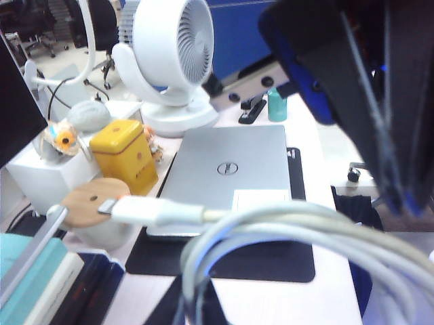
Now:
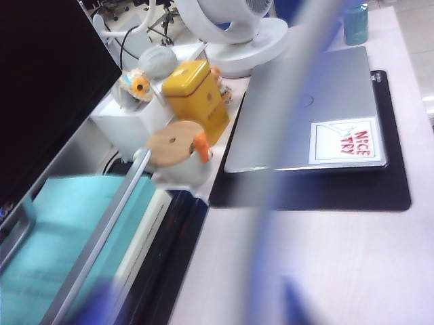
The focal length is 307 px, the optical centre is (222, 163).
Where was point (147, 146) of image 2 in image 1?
[64, 203]
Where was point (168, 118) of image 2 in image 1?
[92, 173]
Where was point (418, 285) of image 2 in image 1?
out of view
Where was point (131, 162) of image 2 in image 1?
[44, 216]
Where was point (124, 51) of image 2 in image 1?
[55, 98]
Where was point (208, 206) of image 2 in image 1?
[124, 271]
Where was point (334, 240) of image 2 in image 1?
[247, 311]
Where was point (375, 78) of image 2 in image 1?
[290, 154]
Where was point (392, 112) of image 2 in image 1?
[302, 186]
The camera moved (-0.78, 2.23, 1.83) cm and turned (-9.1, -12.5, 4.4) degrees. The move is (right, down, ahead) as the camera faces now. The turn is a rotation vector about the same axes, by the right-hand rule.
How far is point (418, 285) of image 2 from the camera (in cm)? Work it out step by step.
Match in image 1: out of view, so can't triangulate
Depth by eye ≈ 30.8 cm
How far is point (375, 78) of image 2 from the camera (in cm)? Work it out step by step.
Match in image 1: (290, 154)
Lens distortion: small
Corrected for the turn = (290, 154) rotated by (9.1, 12.5, -4.4) degrees = (364, 93)
Disparity in y = 93 − 78 = 15 px
Pixels from centre = 93 − 163 = -70 px
Depth = (focal length × move down − pixels from centre × move ahead) / disparity = (307 × 2.23 − (-70) × 1.83) / 15 = (684.61 − (-128.1)) / 15 = 812.71 / 15 = 54.2 cm
